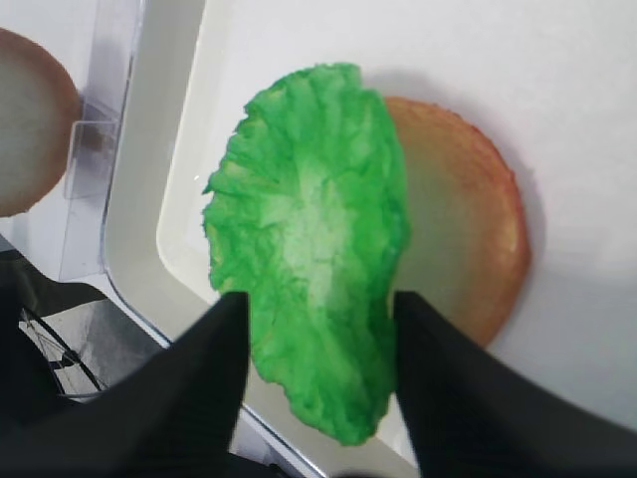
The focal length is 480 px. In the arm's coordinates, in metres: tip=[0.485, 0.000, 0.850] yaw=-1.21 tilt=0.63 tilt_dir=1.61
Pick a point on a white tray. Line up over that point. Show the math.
White tray: pixel (540, 74)
Where the gripper would land: (319, 323)
Offset right in the image ≈ 0.034 m
Offset up in the image ≈ 0.064 m
Image right, in the arm's axes = (cos(yaw), sin(yaw)) = (cos(-1.21), sin(-1.21)) = (0.353, -0.936)
Image up, in the arm's axes = (-sin(yaw), cos(yaw)) = (0.936, 0.353)
Move = offset right × image right + offset up × image up = 0.034 × (0.353, -0.936) + 0.064 × (0.936, 0.353) = (0.072, -0.009) m
New position = tip + move = (0.485, 0.000) + (0.072, -0.009) = (0.557, -0.009) m
Length of the move = √(0.072² + (-0.009)²) = 0.073 m
Lined up already (within 0.02 m)? 0.073 ≥ 0.02, so no
